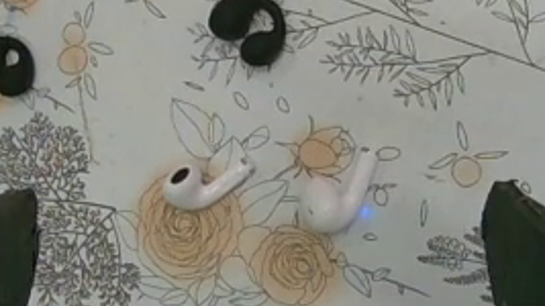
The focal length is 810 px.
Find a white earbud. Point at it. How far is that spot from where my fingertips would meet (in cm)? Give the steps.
Where the fingertips would meet: pixel (260, 208), depth: about 14.9 cm
White earbud: pixel (329, 207), depth: about 25.5 cm
Ahead = object depth - fingertip depth = 25.5 - 14.9 = 10.6 cm
Right of the fingertips: about 2.1 cm
Down from the fingertips: about 1.3 cm
Total distance = sqrt(ahead^2 + right^2 + down^2) = sqrt(10.6^2 + 2.1^2 + 1.3^2) = 10.9 cm
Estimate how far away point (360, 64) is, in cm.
26.7
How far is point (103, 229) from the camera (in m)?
0.293
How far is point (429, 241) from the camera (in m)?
0.253
